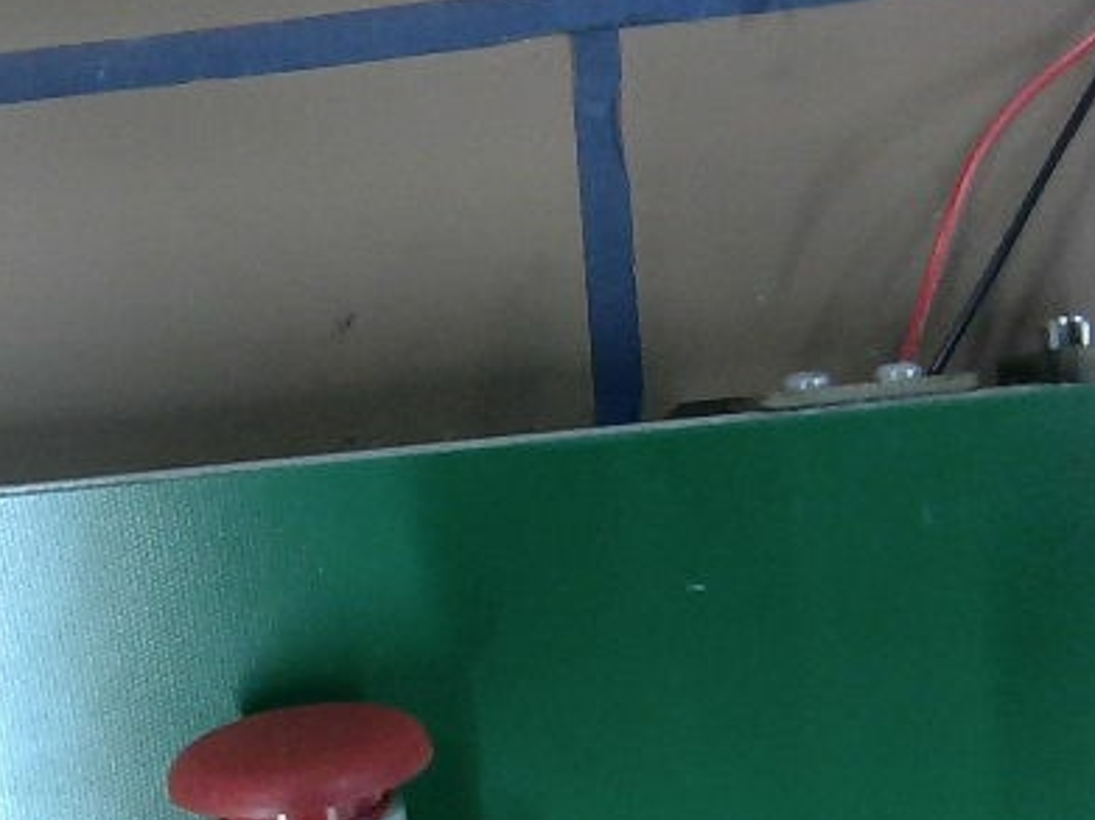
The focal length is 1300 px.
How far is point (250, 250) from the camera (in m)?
0.269
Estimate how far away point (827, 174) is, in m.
0.261
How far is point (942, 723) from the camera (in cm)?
20.5
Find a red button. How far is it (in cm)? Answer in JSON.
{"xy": [289, 773], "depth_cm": 18.3}
